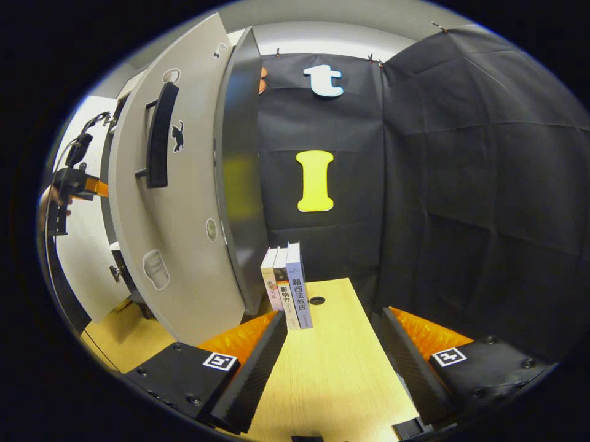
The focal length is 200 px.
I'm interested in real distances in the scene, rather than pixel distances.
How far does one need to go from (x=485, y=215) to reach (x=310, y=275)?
30.94 inches

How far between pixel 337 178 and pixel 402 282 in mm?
639

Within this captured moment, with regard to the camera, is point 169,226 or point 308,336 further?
point 308,336

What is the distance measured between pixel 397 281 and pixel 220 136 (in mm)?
965

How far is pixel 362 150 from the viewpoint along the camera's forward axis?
2.741 feet

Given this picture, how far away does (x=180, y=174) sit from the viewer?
0.795 feet

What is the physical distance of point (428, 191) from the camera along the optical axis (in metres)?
0.621

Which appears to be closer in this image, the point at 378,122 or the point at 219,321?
the point at 219,321

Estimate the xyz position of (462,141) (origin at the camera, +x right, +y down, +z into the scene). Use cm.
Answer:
(53.0, -31.2, 41.5)

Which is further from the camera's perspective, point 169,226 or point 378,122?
point 378,122

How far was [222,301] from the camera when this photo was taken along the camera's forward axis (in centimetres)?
32.7

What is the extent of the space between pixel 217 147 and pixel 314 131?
0.582 metres

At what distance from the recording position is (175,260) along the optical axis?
21.9cm

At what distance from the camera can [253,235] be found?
1.785ft

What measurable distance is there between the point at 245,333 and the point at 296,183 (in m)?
0.764

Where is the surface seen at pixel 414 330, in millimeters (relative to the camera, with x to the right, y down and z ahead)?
(68, 75, 83)

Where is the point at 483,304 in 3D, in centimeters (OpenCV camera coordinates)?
(59.3, 31.2, 35.2)

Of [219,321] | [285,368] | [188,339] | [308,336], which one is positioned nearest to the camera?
[188,339]

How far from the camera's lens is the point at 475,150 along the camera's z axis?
1.223ft

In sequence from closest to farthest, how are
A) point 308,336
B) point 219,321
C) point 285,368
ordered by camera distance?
1. point 219,321
2. point 285,368
3. point 308,336

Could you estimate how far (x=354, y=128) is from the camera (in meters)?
0.811

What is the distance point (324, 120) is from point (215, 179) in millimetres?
666

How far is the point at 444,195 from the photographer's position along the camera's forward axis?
543mm
